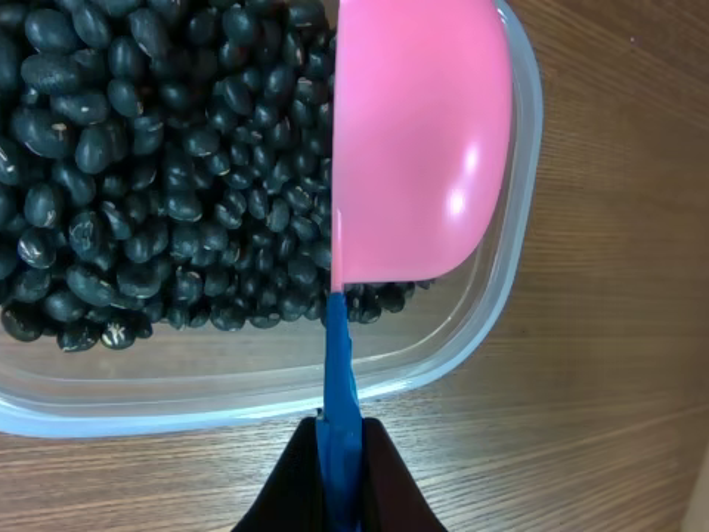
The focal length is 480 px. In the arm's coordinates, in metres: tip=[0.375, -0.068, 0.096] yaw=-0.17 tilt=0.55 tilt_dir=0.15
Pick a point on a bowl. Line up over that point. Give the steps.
Bowl: at (197, 379)
Where the gripper would land: (239, 332)
Gap right in the image ~ -0.005 m
Gap up in the image ~ -0.035 m
Image right, in the arm's axes = (cos(yaw), sin(yaw)) = (cos(-0.17), sin(-0.17)) = (0.986, -0.169)
Image up, in the arm's axes = (-sin(yaw), cos(yaw)) = (0.169, 0.986)
Move = gap right * image right + gap up * image up = -0.005 * (0.986, -0.169) + (-0.035) * (0.169, 0.986) = (-0.011, -0.034) m
Goal = tip + move = (0.375, -0.068) + (-0.011, -0.034) = (0.364, -0.102) m
Distance to move = sqrt((-0.011)**2 + (-0.034)**2) = 0.036 m
Lined up before the move (within 0.02 m)? 0.036 >= 0.02, so no
